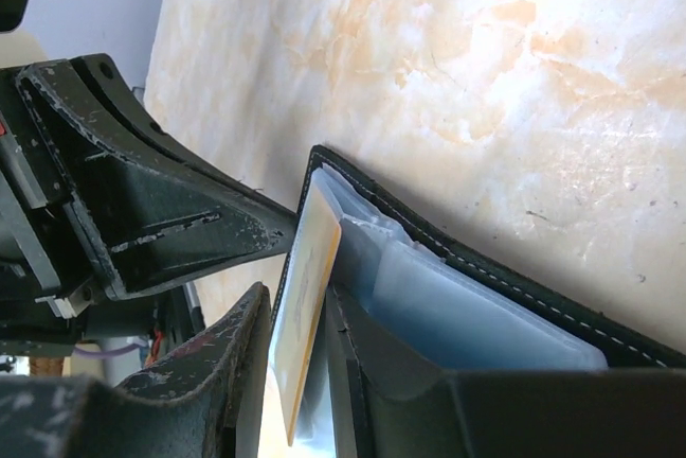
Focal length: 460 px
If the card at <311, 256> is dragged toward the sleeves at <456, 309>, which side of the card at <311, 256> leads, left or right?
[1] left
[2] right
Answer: 2
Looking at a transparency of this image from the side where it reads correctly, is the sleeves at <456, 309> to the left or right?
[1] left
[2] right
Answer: 2
